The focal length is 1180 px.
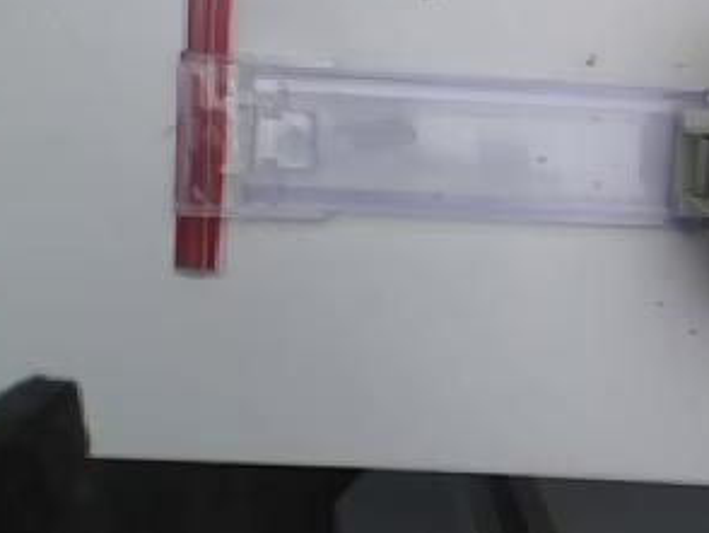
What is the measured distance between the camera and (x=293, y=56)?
28.4 cm

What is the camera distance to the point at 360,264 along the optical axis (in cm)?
29.2

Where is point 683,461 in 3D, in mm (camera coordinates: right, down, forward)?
(84, 50, 300)

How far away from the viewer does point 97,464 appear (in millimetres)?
308

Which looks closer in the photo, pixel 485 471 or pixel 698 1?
pixel 698 1

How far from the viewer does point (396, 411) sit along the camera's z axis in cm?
29.8

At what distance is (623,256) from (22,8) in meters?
0.156

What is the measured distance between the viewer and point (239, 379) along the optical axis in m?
0.297

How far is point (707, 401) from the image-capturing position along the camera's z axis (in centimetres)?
29.7

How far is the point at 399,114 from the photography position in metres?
0.286

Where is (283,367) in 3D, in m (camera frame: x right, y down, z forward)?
(-0.017, 0.025, 0.297)

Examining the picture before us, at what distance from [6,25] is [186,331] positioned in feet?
0.274

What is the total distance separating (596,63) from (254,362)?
0.367ft

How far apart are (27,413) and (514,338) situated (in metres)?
0.196

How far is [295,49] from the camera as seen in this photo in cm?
28.3

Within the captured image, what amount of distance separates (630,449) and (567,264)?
0.166 feet

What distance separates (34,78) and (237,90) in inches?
1.84

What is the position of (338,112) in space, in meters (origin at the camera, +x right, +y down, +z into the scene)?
(-0.004, -0.037, 0.286)

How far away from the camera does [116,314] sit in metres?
0.295
